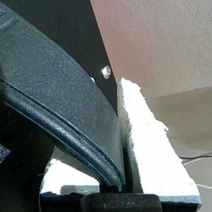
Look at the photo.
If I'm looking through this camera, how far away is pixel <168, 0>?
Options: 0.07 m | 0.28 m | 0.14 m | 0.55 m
0.28 m

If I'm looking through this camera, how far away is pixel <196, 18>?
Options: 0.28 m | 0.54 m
0.28 m

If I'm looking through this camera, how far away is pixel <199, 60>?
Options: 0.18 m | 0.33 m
0.33 m

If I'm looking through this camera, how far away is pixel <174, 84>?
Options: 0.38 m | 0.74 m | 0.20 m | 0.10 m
0.38 m

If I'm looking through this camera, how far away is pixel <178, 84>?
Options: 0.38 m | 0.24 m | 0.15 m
0.38 m

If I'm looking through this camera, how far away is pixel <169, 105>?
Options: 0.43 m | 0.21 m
0.43 m

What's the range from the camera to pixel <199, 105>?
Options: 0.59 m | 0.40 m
0.40 m

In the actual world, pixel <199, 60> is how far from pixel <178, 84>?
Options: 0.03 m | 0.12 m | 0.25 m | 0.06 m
0.06 m

